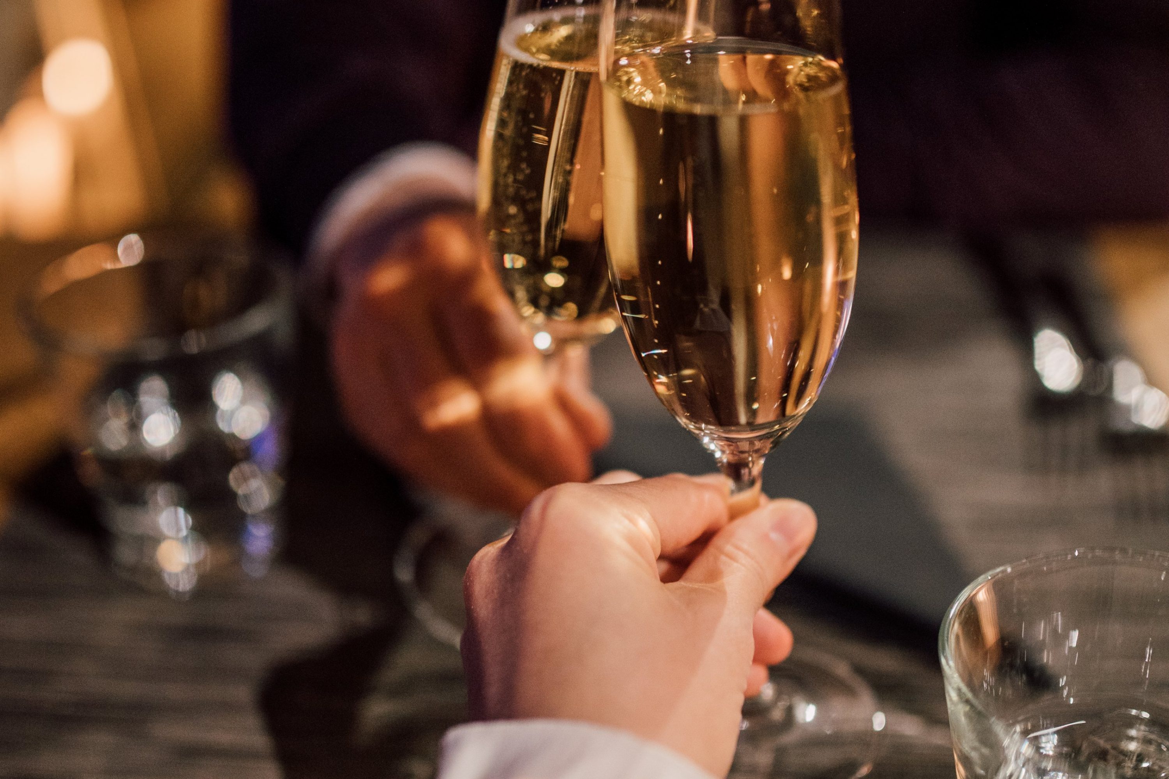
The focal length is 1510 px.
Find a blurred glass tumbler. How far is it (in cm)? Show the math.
Position in the image: (174, 396)
Opposite edges: (146, 235), (206, 575)
Apparent span = sqrt((206 - 146)^2 + (575 - 235)^2) = 345 px
True span: about 10.3 cm
Depth = focal length * true span / apparent span = 1510 * 10.3 / 345 = 45.1 cm
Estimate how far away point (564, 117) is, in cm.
37.0
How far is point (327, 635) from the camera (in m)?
0.398
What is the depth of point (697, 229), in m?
0.312
